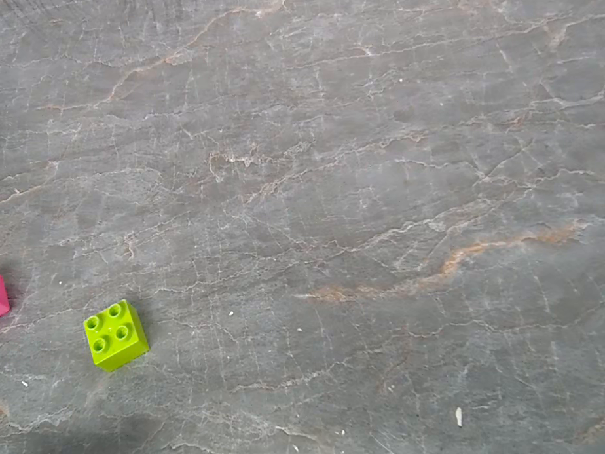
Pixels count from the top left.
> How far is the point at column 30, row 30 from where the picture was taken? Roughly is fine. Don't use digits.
forty-seven centimetres
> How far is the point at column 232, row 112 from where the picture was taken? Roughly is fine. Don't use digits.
thirty-eight centimetres
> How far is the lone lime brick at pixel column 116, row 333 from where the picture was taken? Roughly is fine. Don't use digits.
twenty-six centimetres
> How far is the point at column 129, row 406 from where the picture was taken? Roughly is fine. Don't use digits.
twenty-six centimetres
